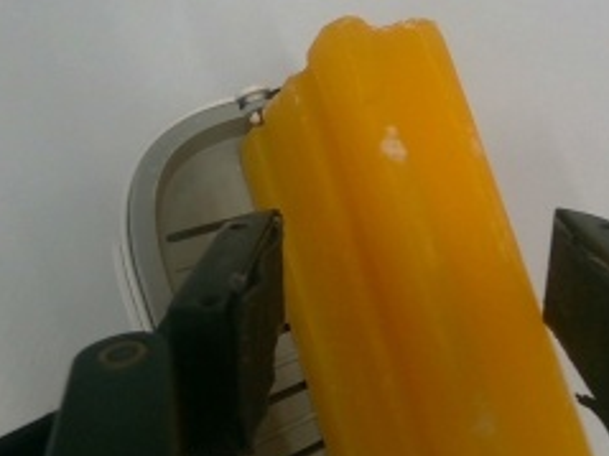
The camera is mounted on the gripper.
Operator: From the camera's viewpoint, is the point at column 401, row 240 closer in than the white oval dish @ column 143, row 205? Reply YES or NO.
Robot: YES.
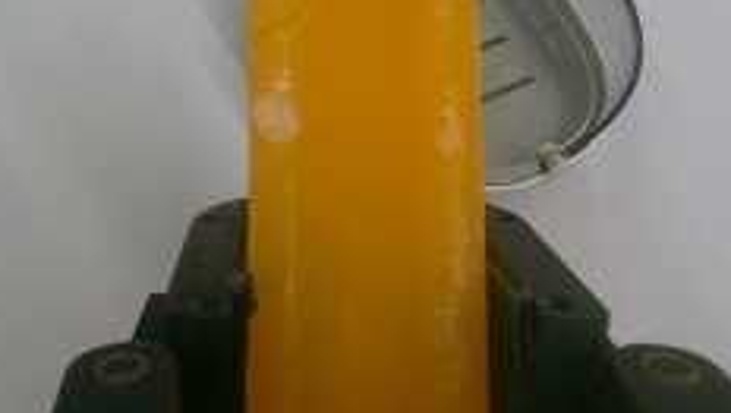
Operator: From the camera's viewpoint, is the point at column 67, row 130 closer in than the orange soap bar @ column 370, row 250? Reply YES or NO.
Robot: NO.
